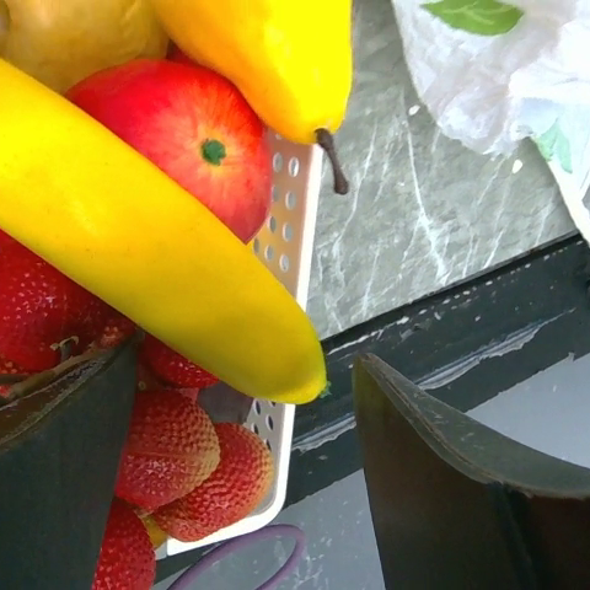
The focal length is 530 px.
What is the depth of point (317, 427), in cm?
39.3
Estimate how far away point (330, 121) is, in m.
0.16
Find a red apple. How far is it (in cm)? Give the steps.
Position in the image: (194, 129)
Edges: (119, 66), (271, 190)
Span in pixels = √((271 - 119)² + (190 - 66)²) = 196 px
Actual span ≈ 6.2 cm
Depth = focal length × actual span / span in pixels = 530 × 6.2 / 196 = 16.8 cm
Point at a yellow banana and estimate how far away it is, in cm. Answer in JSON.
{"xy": [90, 209], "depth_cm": 12.0}
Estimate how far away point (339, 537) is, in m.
0.45
